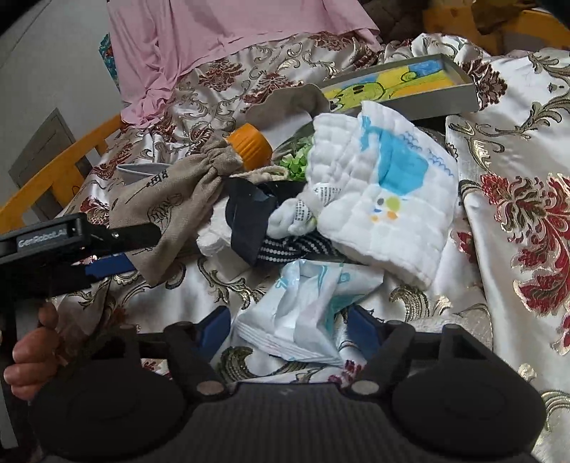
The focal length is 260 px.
1. Give me the depth of the point at (336, 180).
7 inches
2. Quick one: depth of the point at (442, 130)?
10 inches
3. Of the point at (135, 131) and the point at (344, 308), which has the smaller depth?
the point at (344, 308)
4. Could you estimate how much farther the point at (306, 25) is from the camera than the point at (335, 159)?
24 inches
5. Depth reading at the point at (210, 185)?
8 inches
